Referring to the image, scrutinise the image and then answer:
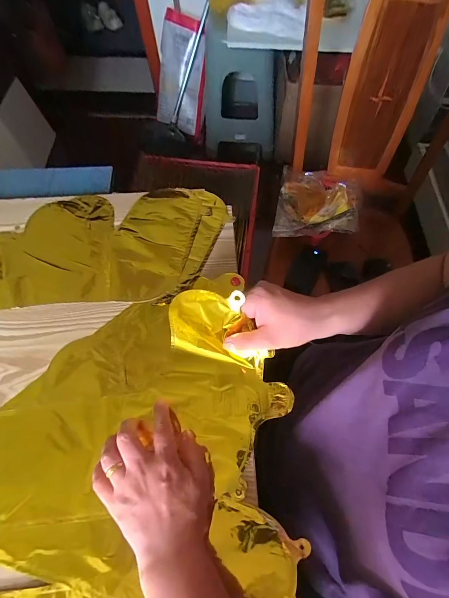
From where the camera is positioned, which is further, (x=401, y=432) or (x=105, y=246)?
(x=105, y=246)

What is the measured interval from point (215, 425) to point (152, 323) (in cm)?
16.1

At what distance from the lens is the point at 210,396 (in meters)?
0.34

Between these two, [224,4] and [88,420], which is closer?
[88,420]

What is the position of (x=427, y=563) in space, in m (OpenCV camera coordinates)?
(0.122, 0.159, 0.147)

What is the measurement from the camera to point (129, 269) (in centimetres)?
45.2

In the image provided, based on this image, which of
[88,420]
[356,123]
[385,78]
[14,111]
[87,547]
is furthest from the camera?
[14,111]

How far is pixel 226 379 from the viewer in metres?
0.35

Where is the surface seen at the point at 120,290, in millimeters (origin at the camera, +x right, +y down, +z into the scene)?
(-142, -6, 439)

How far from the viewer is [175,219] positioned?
1.613ft

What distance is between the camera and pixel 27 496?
1.006ft

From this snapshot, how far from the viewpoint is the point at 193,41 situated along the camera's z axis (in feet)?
5.75

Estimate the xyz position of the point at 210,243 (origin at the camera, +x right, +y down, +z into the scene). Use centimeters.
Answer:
(-1.8, -7.8, 46.9)

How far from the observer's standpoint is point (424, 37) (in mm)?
794

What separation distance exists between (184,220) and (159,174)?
0.63 m

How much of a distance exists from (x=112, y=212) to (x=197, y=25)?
5.495 ft

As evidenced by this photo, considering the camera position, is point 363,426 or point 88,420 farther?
point 88,420

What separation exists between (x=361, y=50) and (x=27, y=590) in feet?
3.79

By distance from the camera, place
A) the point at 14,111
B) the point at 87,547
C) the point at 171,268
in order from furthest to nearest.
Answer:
1. the point at 14,111
2. the point at 171,268
3. the point at 87,547

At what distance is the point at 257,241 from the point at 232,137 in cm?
138.3

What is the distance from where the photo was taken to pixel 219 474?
30.0 cm

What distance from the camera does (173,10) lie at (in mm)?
1638

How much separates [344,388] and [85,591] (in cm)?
31.0
